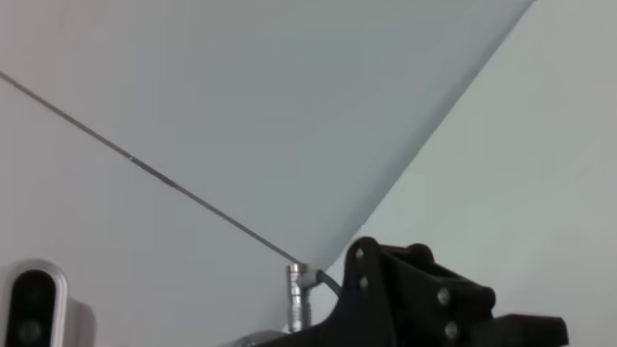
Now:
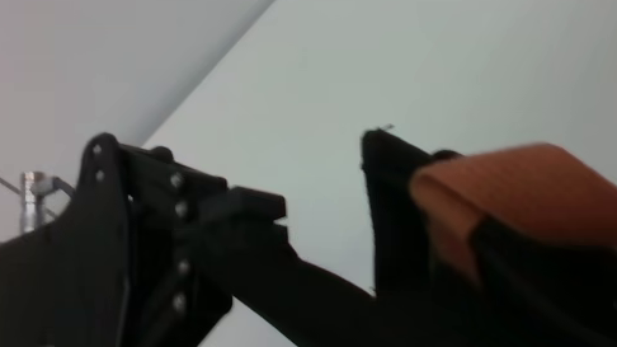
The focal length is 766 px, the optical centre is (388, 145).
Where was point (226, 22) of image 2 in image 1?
[451, 72]
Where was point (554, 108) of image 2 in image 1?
out of view
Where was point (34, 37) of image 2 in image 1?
[278, 107]
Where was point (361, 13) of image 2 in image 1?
[593, 51]
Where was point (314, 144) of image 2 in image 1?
[552, 198]
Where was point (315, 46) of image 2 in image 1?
[545, 91]
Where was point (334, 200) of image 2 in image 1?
[581, 261]
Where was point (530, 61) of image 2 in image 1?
out of view
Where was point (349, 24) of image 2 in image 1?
[581, 65]
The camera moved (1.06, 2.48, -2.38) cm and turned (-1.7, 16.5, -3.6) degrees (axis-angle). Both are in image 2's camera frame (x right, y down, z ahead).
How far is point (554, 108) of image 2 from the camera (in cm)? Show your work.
Same point in image 1: out of view, so can't triangulate
Estimated depth ≈ 47.6 cm
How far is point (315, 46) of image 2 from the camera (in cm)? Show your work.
Same point in image 1: (545, 91)
Lens distortion: small
Corrected for the turn = (545, 91) rotated by (1.7, -16.5, 3.6) degrees = (326, 72)
Parallax in y = 72 - 46 = 26 px
Pixels from centre = 72 - 145 = -73 px
Depth = (focal length × move down - pixels from centre × move ahead) / parallax = (766 × 2.48 - (-73) × (-2.38)) / 26 = (1899.68 - 173.74) / 26 = 1725.94 / 26 = 66.4 cm
